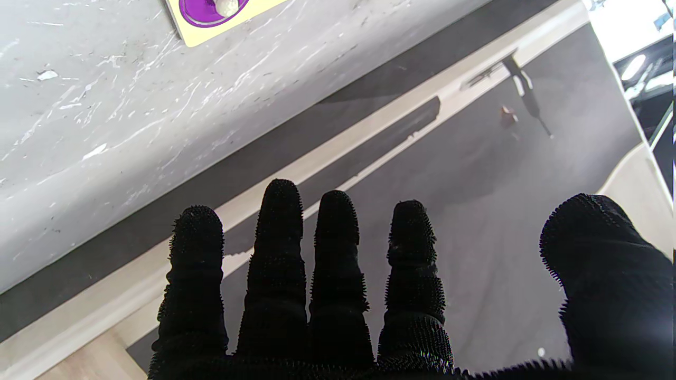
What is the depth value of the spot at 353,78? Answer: Approx. 56.5 centimeters
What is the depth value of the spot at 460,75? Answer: Approx. 68.2 centimeters
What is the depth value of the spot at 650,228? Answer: Approx. 90.1 centimeters
